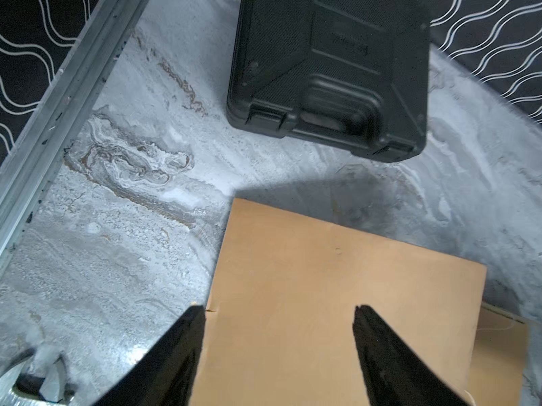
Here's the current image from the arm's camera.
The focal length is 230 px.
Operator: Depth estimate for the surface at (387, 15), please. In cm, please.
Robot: 24.7 cm
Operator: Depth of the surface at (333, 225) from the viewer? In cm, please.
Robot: 22.4 cm
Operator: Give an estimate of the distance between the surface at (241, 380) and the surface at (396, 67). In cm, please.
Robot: 35.3 cm
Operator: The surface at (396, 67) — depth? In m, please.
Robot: 0.247 m
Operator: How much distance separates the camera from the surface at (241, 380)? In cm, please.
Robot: 23.2 cm
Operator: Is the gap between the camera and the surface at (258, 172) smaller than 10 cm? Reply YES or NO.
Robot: NO
